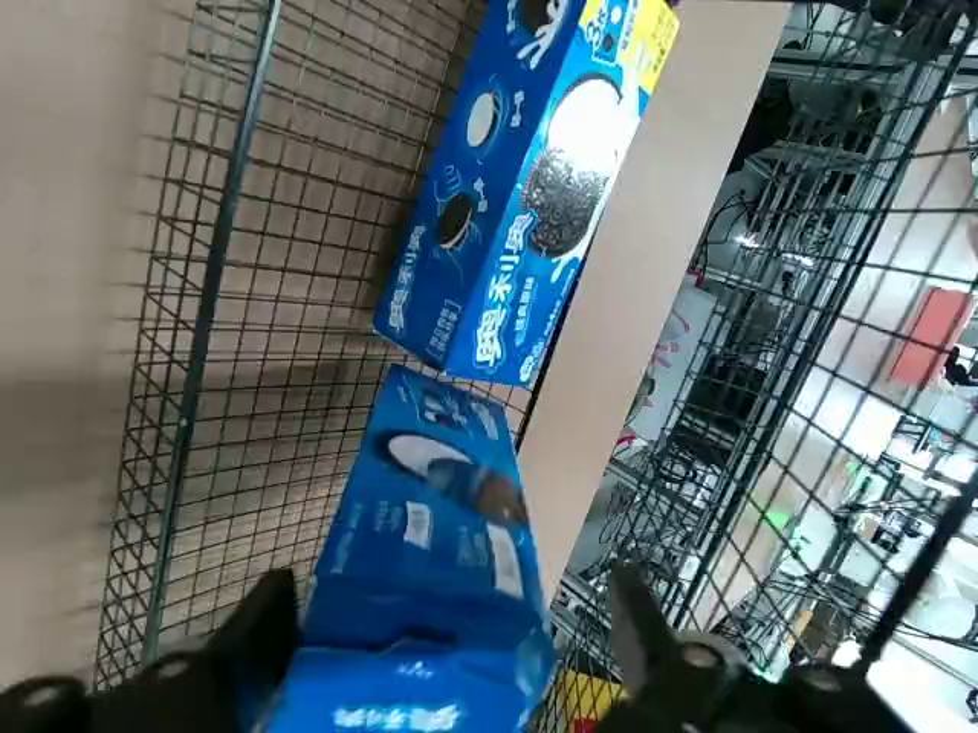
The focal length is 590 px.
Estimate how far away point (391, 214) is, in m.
0.262
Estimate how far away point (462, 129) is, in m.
0.243
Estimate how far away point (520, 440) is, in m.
0.309
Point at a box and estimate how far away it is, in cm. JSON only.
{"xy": [561, 75], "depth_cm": 21.7}
